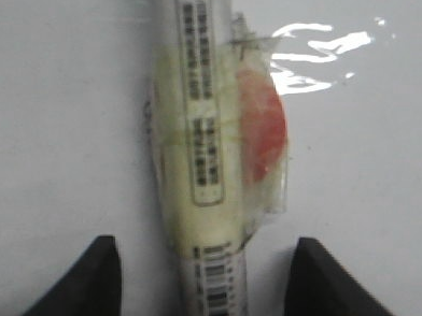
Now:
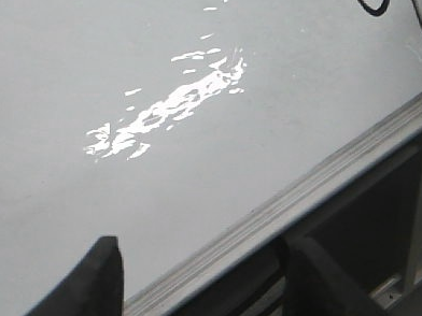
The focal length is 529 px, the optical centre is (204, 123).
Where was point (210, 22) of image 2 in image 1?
out of view
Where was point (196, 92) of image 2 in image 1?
out of view
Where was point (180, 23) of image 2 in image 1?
out of view
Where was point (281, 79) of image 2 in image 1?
out of view
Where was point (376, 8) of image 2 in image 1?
out of view
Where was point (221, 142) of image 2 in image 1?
out of view
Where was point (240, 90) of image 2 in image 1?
out of view
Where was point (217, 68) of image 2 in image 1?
out of view
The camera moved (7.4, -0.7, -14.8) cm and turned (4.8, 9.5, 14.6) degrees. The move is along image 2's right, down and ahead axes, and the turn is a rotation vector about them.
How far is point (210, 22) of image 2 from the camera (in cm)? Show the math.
Match in image 1: out of view, so can't triangulate
Depth ≈ 29.9 cm
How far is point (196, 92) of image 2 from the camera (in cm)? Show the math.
Match in image 1: out of view, so can't triangulate
Depth ≈ 29.7 cm
